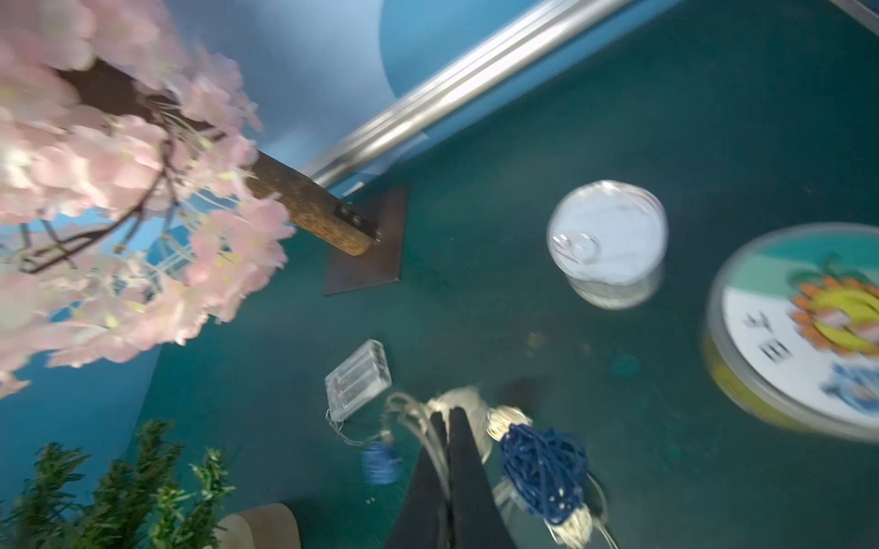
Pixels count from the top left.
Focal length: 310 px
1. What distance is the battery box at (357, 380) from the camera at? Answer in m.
around 0.358 m
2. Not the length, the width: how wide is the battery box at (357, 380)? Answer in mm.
around 59 mm
